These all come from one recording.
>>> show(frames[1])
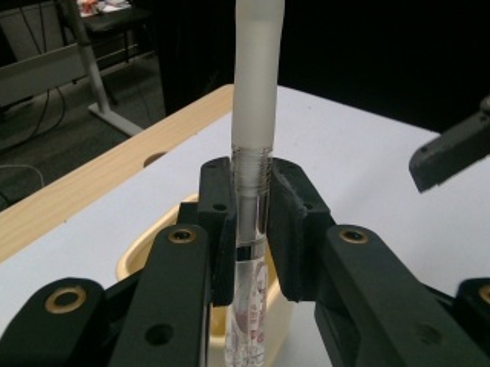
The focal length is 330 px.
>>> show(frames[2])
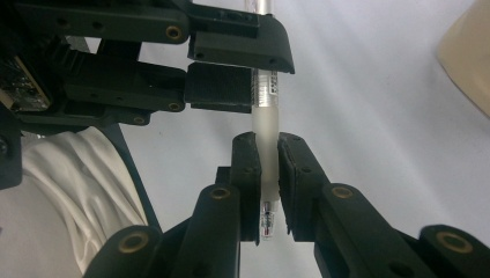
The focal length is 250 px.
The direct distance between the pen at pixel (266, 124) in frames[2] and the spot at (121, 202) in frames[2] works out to 20.6 cm.
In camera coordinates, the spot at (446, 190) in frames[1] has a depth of 38.0 cm.
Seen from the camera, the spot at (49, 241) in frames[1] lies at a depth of 32.0 cm.
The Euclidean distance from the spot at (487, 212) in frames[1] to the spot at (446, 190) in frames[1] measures 4.2 cm.
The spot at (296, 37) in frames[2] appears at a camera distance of 20.3 cm.
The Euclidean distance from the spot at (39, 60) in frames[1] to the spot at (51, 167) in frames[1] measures 58.1 cm.
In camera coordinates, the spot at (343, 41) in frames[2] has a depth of 19.1 cm.
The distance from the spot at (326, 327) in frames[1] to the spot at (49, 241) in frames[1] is 32.5 cm.
